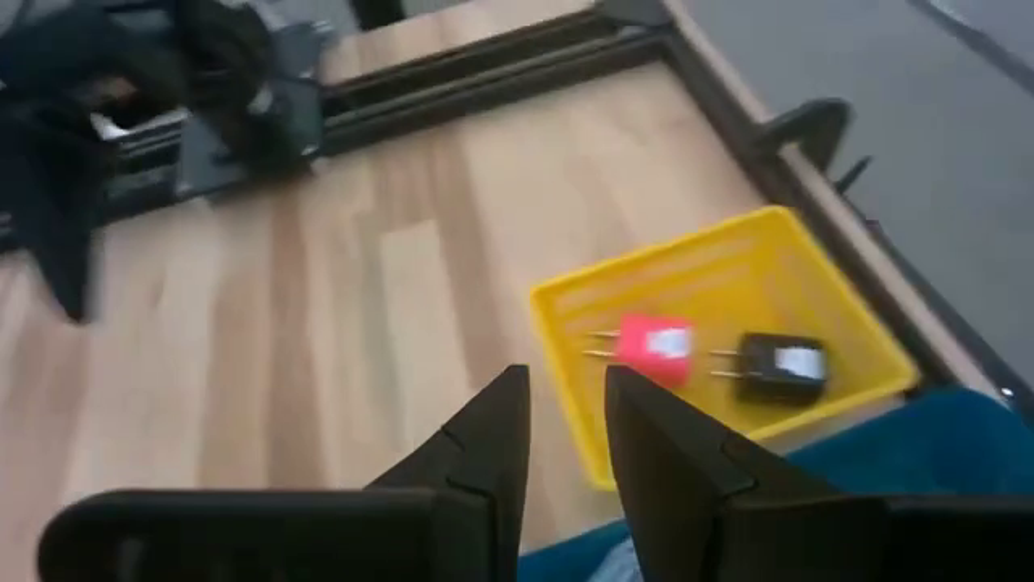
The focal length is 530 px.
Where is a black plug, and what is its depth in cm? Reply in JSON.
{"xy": [781, 364], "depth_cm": 26.6}
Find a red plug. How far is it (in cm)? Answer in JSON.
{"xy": [656, 343], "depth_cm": 28.1}
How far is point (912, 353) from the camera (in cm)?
28.3
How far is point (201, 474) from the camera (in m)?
0.319
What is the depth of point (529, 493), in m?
0.283
